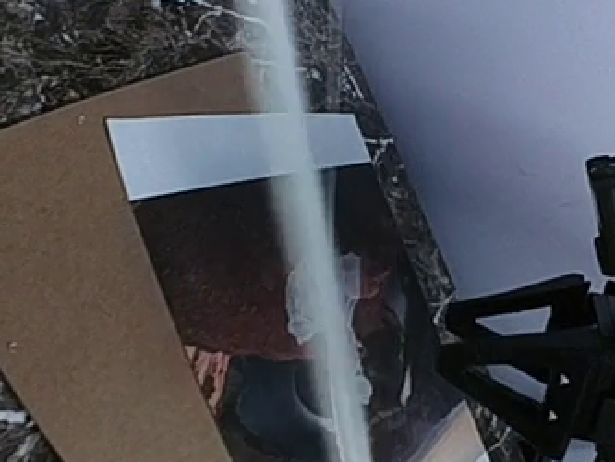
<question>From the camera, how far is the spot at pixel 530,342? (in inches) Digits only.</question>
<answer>10.8</answer>
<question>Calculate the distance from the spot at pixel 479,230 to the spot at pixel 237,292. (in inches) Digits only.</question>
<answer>16.1</answer>
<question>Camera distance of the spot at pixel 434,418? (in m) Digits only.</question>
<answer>0.521</answer>
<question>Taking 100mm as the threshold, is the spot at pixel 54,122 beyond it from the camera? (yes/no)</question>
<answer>Yes.</answer>
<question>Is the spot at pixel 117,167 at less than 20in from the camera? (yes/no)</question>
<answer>Yes.</answer>
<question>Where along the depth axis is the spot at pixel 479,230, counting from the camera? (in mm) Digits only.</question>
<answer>710</answer>
